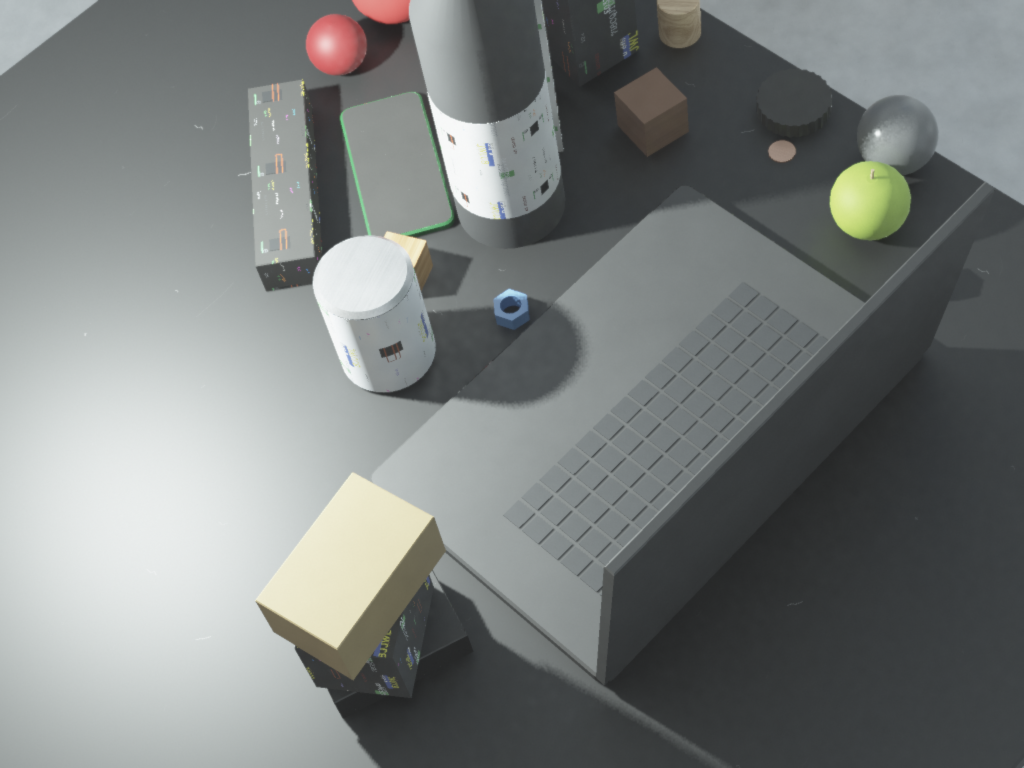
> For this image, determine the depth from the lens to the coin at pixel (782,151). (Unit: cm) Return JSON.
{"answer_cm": 144}
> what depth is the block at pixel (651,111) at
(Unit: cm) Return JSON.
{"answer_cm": 143}
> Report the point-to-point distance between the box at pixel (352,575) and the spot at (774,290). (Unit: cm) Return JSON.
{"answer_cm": 43}
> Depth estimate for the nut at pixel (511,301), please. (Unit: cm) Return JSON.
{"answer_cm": 139}
